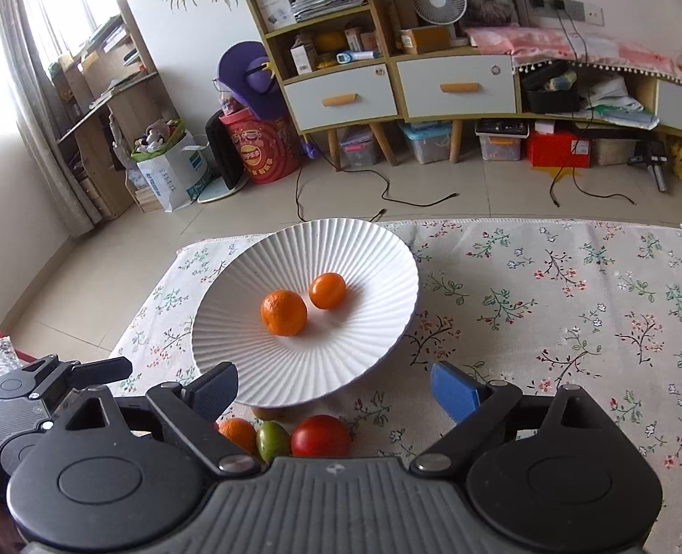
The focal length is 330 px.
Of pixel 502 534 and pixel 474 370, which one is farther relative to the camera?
pixel 474 370

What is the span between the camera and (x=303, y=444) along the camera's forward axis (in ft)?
0.64

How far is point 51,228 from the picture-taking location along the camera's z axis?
158.1 centimetres

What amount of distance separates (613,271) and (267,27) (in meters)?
1.15

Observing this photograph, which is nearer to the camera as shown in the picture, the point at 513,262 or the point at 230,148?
the point at 513,262

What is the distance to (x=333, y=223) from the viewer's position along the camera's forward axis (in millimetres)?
344

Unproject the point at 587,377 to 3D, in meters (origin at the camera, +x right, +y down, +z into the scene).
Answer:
(0.185, 0.073, 0.191)

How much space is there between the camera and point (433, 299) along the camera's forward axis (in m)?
0.28

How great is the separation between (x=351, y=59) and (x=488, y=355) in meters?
1.02

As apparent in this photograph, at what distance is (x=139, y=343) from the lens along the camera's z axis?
1.185 feet

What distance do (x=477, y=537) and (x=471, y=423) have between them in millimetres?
35

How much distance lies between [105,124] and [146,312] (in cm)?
168.6

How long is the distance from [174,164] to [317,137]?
686mm

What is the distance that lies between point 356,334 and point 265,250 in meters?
0.15

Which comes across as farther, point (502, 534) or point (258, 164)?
point (258, 164)

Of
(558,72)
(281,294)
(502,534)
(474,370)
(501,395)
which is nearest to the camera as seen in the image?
(502,534)

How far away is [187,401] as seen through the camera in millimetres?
87

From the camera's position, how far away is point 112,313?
1.04m

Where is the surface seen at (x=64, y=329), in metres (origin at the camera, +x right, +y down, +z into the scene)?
(-1.213, 0.219, 1.082)

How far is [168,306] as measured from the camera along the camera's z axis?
397 mm

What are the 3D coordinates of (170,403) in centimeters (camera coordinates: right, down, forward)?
(-4.5, 3.3, 7.5)

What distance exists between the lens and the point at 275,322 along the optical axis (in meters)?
0.28

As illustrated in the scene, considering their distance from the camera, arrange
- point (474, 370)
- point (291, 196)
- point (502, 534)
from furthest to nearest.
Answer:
1. point (291, 196)
2. point (474, 370)
3. point (502, 534)
